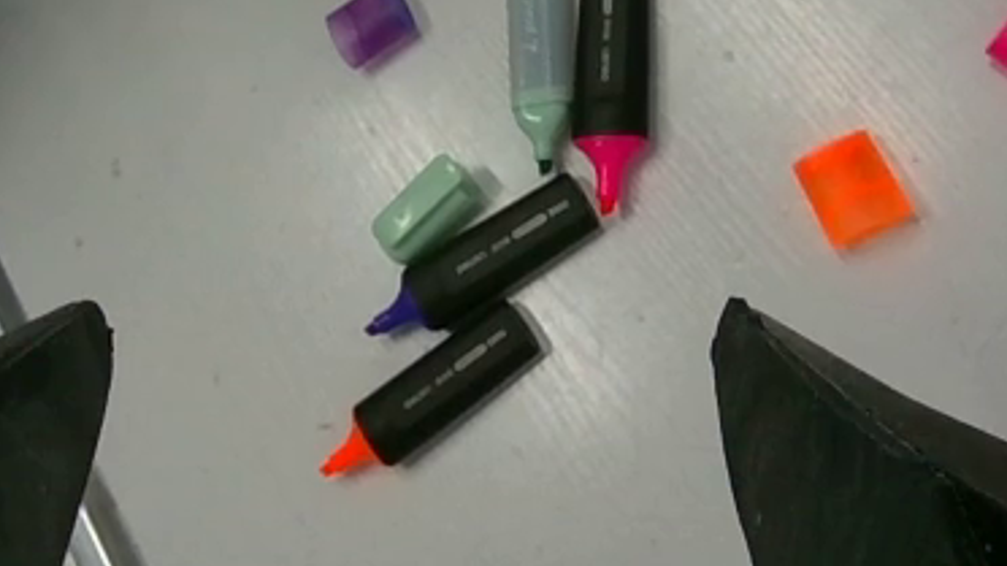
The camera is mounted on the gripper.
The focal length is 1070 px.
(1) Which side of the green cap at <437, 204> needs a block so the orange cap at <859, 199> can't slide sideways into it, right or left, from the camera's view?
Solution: Right
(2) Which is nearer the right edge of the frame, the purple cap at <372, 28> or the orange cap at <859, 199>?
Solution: The orange cap
